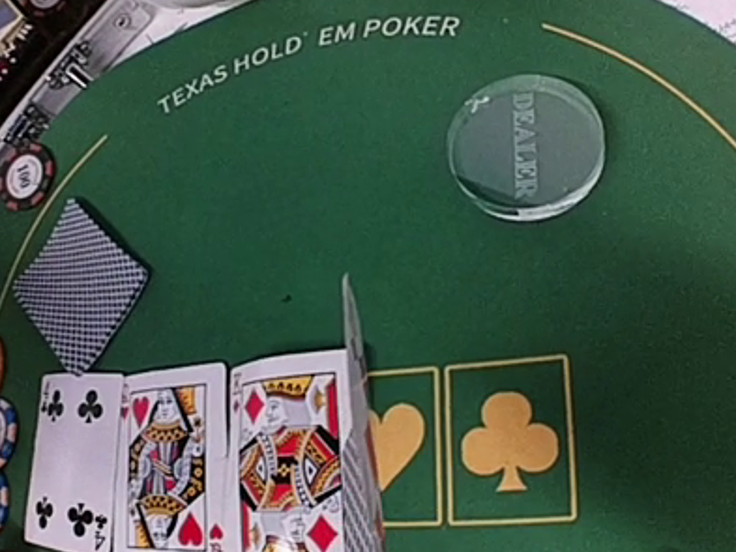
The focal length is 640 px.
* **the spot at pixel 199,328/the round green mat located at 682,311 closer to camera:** the round green mat located at 682,311
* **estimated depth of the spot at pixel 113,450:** 10.3 inches
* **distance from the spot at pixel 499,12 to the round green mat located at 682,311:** 6.1 inches
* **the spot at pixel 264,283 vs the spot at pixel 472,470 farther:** the spot at pixel 264,283
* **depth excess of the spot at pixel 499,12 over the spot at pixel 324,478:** 2.0 inches
